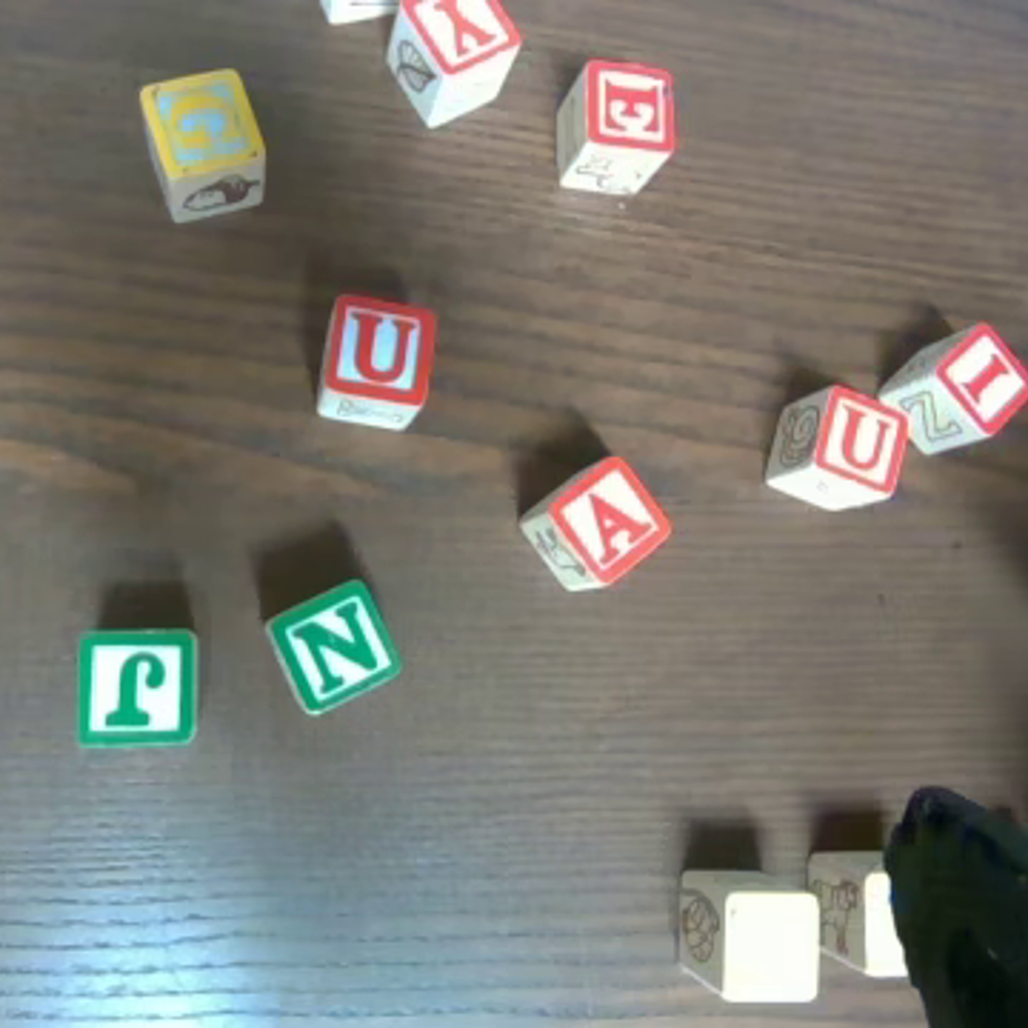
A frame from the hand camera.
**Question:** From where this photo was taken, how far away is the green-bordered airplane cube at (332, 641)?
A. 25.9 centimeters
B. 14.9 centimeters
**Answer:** A. 25.9 centimeters

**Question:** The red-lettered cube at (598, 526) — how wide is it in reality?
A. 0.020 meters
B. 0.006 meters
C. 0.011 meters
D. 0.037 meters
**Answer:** D. 0.037 meters

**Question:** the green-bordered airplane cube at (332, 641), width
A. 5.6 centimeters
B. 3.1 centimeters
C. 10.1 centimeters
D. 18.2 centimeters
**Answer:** B. 3.1 centimeters

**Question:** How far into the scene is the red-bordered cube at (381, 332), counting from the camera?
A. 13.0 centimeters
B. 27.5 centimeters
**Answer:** B. 27.5 centimeters

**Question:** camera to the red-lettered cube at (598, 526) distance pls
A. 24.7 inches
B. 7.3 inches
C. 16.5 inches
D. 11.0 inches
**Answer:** D. 11.0 inches

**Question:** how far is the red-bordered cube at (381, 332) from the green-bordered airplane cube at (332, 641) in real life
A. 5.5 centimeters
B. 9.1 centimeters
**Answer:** B. 9.1 centimeters

